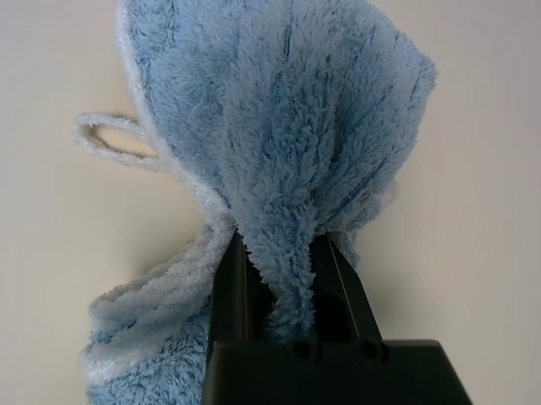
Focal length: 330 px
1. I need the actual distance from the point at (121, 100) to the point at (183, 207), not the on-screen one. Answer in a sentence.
They're about 2.2 inches apart.
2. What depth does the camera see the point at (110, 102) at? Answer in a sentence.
It's roughly 5.9 inches from the lens.
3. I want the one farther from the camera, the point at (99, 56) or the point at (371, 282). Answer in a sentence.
The point at (371, 282) sits farther back.
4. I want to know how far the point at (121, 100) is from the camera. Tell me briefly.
Approximately 6.0 inches.
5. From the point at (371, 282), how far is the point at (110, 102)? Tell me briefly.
6.1 inches
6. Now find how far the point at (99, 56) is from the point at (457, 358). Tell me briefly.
approx 9.4 inches
